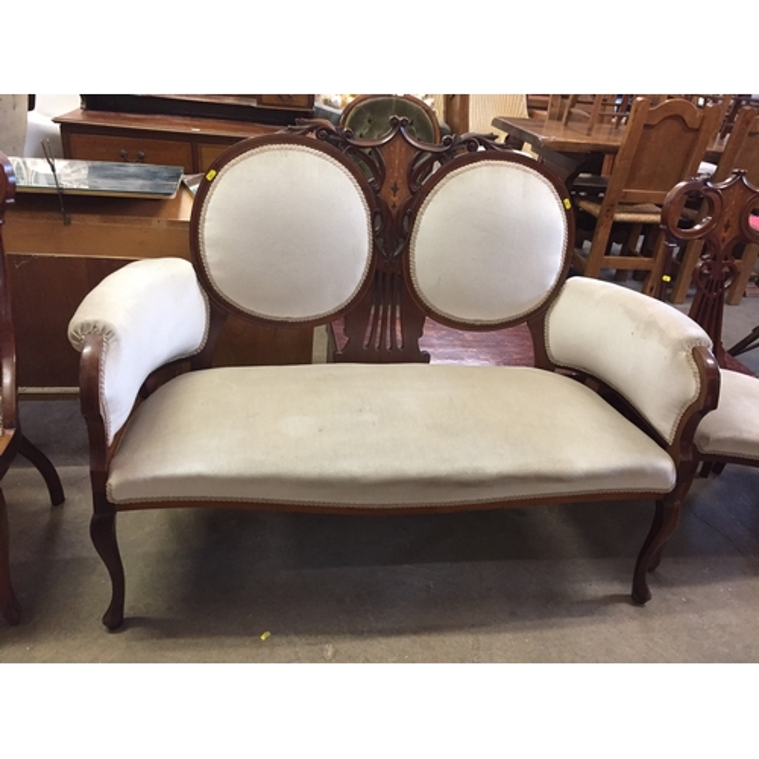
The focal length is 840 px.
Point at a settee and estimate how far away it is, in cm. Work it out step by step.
Location: (380, 377)
Endpoints: (70, 336), (712, 359)
Apparent size = √((712 − 70)² + (359 − 336)²) = 642 px
Real size ≈ 128.4 cm
Depth = focal length × real size / apparent size = 840 × 128.4 / 642 = 168.0 cm
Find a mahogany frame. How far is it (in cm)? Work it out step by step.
Location: (363, 319)
Endpoints: (81, 374), (705, 351)
Apparent size = √((705 − 81)² + (374 − 351)²) = 624 px
Real size ≈ 130.1 cm
Depth = focal length × real size / apparent size = 840 × 130.1 / 624 = 175.1 cm
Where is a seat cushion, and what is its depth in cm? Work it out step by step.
Location: (381, 437)
Endpoints: (126, 437), (668, 456)
Apparent size = √((668 − 126)² + (456 − 437)²) = 542 px
Real size ≈ 101.0 cm
Depth = focal length × real size / apparent size = 840 × 101.0 / 542 = 156.5 cm
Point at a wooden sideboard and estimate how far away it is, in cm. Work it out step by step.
Location: (154, 137)
Endpoints: (62, 137), (281, 128)
Apparent size = √((281 − 62)² + (137 − 128)²) = 219 px
Real size ≈ 73.1 cm
Depth = focal length × real size / apparent size = 840 × 73.1 / 219 = 280.4 cm
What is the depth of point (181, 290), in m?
1.66
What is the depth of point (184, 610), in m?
1.62
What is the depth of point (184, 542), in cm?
176.9
